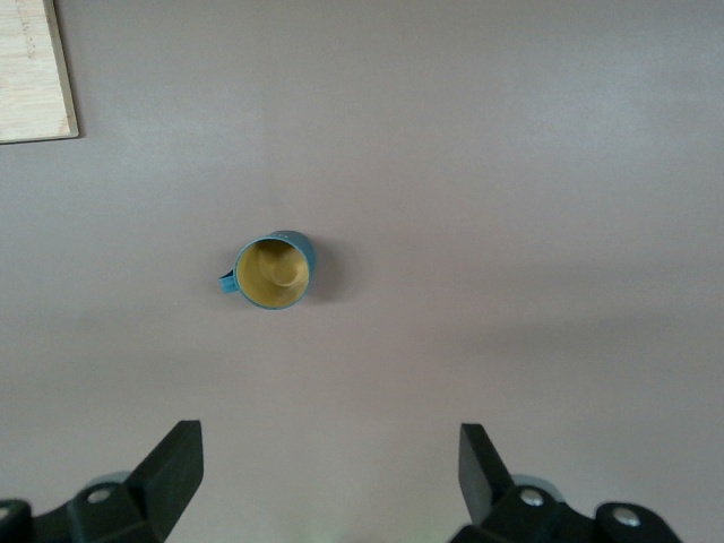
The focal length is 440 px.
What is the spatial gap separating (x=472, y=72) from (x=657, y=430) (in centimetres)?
54.3

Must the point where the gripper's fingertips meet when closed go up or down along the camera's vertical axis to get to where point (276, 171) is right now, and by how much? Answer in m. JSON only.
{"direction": "up", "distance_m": 0.187}

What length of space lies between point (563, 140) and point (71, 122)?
0.604m

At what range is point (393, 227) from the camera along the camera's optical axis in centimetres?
55.6

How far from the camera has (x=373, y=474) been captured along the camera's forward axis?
0.626 metres

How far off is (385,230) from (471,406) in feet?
0.890

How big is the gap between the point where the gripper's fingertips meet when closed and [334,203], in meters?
0.415

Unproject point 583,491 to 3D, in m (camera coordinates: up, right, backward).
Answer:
(-0.315, 0.314, -0.625)

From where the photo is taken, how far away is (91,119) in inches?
21.08

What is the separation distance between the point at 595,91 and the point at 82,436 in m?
0.824

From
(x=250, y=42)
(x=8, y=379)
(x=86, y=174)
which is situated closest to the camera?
(x=250, y=42)

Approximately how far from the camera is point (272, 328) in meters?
0.586

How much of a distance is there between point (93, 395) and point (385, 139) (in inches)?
20.91

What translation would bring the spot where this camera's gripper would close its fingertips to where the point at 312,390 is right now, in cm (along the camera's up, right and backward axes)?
(-10.2, -6.1, -43.8)

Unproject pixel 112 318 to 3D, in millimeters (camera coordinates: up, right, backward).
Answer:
(-61, -340, -586)

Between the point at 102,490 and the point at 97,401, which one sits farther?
the point at 97,401

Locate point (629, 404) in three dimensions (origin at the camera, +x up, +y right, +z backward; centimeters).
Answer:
(-18.1, 36.4, -59.7)

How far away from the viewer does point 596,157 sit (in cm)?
53.4

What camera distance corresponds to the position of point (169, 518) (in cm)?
12.4

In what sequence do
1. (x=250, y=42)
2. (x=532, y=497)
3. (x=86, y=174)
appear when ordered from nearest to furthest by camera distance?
(x=532, y=497)
(x=250, y=42)
(x=86, y=174)

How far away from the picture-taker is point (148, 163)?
545 mm

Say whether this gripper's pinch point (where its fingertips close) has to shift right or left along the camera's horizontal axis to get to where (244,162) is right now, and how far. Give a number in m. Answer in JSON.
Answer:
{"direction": "left", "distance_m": 0.138}

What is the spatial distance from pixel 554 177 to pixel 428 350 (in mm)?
273

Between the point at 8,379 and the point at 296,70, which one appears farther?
the point at 8,379

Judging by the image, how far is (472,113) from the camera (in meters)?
0.527

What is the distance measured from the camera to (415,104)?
0.525m
